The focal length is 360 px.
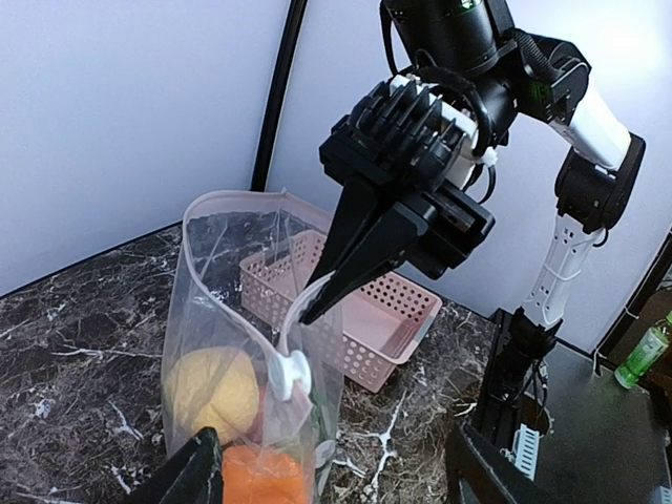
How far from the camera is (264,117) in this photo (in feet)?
3.008

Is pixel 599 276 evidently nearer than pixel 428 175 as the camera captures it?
No

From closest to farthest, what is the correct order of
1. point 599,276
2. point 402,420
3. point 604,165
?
1. point 604,165
2. point 402,420
3. point 599,276

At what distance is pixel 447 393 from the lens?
1.743ft

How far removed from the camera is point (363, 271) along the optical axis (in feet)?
0.584

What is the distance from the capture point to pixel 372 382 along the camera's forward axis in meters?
0.492

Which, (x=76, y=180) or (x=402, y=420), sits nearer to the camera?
(x=402, y=420)

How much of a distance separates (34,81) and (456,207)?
59.3 centimetres

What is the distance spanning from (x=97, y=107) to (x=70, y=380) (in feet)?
1.448

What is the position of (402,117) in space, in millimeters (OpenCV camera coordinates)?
(23, -41, 102)

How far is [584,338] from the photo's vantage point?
707 millimetres

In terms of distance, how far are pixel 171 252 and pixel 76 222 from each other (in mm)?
203

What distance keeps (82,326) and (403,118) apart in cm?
54.8

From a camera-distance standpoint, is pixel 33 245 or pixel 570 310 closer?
pixel 33 245

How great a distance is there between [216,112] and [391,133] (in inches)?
30.26

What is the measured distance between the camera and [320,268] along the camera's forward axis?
185 millimetres

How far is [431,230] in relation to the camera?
190mm

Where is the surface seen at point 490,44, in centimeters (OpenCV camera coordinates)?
(9.5, -12.1, 17.1)

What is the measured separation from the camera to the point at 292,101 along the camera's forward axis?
895 millimetres

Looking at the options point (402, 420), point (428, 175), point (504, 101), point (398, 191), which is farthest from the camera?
point (402, 420)

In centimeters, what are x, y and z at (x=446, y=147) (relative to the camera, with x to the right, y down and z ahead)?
(3.6, -3.2, 10.2)

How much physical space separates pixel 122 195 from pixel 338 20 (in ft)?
2.108

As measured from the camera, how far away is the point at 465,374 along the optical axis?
57.5 cm
